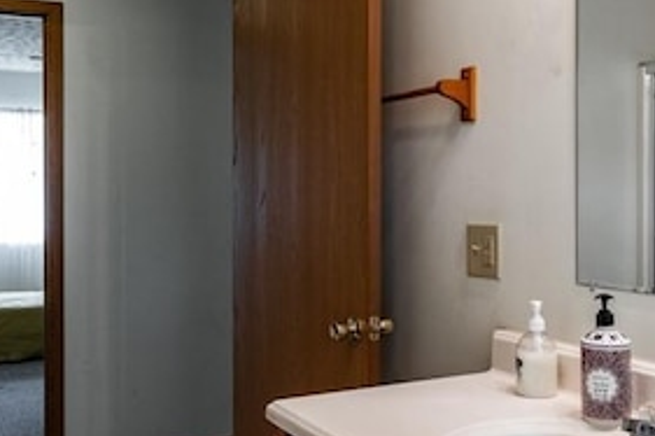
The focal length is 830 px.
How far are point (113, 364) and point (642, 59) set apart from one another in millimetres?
2879

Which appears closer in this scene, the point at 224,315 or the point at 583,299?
the point at 583,299

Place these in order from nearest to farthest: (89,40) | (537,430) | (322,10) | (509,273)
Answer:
(537,430), (509,273), (322,10), (89,40)

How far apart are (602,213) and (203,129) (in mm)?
2613

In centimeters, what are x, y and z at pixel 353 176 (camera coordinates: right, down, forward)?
(6, -10, 195)

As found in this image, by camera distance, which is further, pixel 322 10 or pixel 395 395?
pixel 322 10

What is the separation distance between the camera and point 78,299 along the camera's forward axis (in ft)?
11.9

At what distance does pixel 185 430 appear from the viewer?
150 inches

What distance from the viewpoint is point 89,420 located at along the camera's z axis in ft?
11.9

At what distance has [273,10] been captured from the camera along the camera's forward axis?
2.32 m

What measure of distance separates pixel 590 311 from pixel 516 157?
0.37 meters

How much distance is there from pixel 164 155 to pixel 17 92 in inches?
190

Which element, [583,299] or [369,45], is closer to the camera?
[583,299]

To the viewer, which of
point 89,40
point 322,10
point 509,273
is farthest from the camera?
point 89,40

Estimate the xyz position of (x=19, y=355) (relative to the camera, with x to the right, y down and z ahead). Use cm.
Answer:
(-217, 97, 596)

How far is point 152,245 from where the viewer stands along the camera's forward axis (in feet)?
12.3

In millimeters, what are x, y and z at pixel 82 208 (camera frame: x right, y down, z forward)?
(-1066, -43, 3647)

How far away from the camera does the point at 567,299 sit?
5.15 feet

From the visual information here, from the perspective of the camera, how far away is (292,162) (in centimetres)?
222

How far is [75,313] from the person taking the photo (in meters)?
3.62

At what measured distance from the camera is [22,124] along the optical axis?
796 centimetres

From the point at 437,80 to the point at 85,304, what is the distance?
2.24 metres

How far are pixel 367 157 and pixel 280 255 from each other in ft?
1.68
